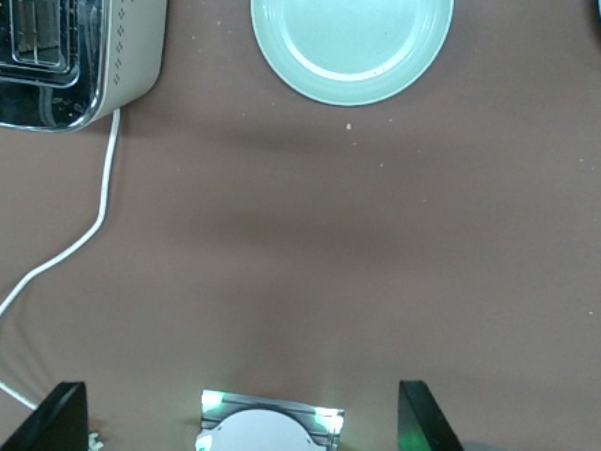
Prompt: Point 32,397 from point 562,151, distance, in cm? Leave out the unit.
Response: 76.7

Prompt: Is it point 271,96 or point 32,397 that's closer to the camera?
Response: point 271,96

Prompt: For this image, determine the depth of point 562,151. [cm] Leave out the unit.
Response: 58.5

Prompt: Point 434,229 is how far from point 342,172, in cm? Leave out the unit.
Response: 12.9

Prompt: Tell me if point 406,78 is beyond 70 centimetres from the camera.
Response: no

